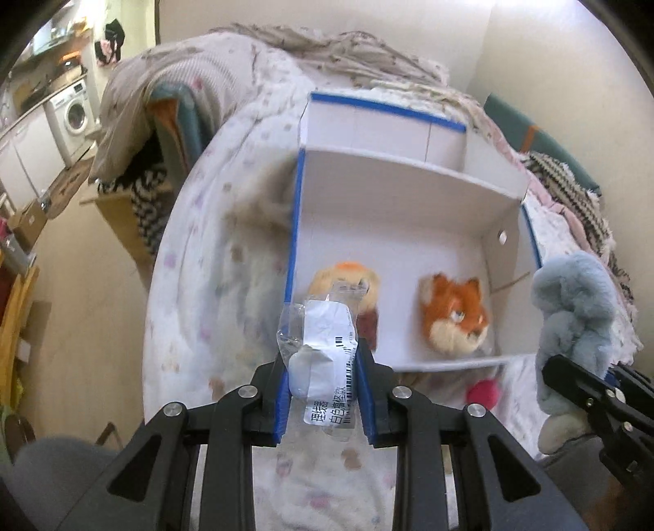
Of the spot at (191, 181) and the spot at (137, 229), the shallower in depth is the spot at (191, 181).
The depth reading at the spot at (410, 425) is 6 centimetres.
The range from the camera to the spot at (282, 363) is 10 centimetres.
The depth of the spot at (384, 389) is 8 centimetres.
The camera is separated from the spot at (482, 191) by 29 centimetres.
